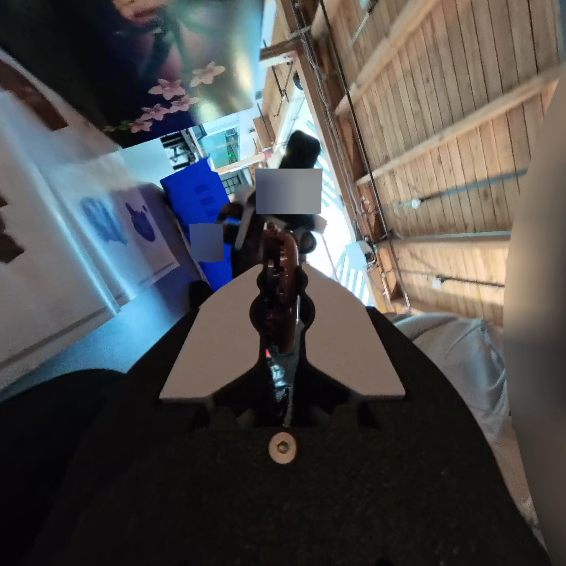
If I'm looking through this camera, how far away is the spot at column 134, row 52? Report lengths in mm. 191
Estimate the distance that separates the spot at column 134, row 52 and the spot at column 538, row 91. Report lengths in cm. 288.3
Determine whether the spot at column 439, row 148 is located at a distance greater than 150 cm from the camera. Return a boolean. True
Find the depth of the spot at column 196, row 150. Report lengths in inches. 138.4
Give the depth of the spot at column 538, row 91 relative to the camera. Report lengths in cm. 178.8
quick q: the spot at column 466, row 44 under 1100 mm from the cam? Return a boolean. False
